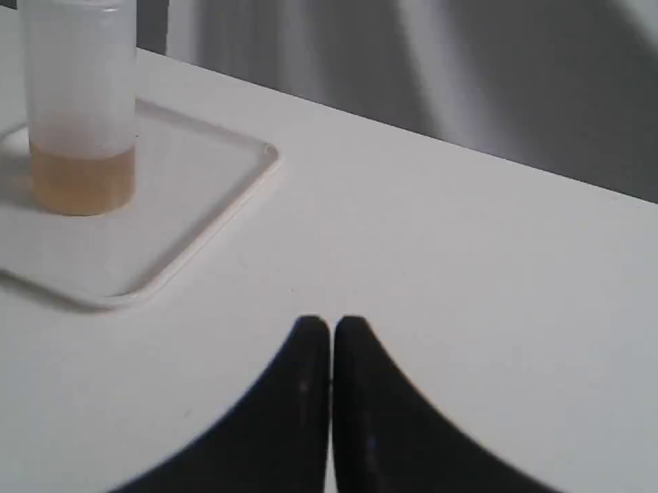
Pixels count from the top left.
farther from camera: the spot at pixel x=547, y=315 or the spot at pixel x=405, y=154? the spot at pixel x=405, y=154
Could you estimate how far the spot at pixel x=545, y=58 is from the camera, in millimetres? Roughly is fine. 1046 mm
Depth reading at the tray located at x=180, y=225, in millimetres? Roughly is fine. 450 mm
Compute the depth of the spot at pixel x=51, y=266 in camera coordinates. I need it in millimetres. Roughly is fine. 382 mm
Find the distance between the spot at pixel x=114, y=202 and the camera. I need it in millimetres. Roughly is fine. 442 mm
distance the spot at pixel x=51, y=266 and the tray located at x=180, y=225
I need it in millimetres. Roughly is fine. 97 mm
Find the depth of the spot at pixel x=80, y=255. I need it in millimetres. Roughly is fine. 397 mm
